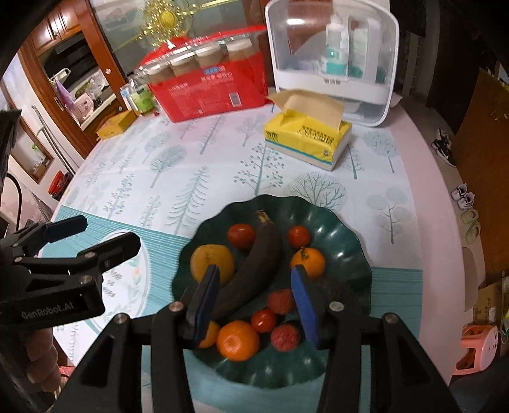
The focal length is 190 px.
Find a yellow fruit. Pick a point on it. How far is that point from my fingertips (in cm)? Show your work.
Where the fingertips would meet: at (257, 272), depth ≈ 12.9 cm
Yellow fruit: at (209, 254), depth ≈ 20.3 cm
Forward = object depth − fingertip depth = 20.3 − 12.9 = 7.4 cm
Right of the fingertips ≈ -5.0 cm
Down from the fingertips ≈ 0.2 cm
Straight-line distance = √(forward² + right² + down²) = √(7.4² + (-5.0)² + 0.2²) = 8.9 cm
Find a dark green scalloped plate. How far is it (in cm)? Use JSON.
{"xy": [271, 369], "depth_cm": 16.5}
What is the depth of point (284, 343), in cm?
16.8
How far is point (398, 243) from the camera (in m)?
0.220
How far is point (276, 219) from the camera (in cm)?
25.6
